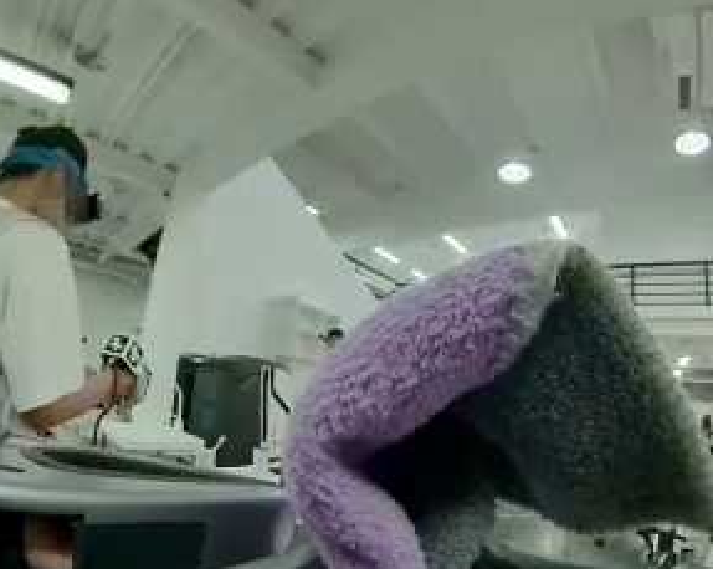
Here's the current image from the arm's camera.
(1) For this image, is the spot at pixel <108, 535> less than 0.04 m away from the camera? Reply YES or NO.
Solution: NO
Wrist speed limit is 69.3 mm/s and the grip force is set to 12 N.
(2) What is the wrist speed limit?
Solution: The wrist speed limit is 69.3 mm/s.
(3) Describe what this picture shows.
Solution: A folded purple and grey cloth fills the foreground of a large white room, while a person in a white shirt and headgear stands on the left working with a handheld device.
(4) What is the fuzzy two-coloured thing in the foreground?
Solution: A folded cloth
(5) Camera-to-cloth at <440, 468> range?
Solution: 0.09 m
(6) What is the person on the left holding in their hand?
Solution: A device with a black-and-white patterned cube
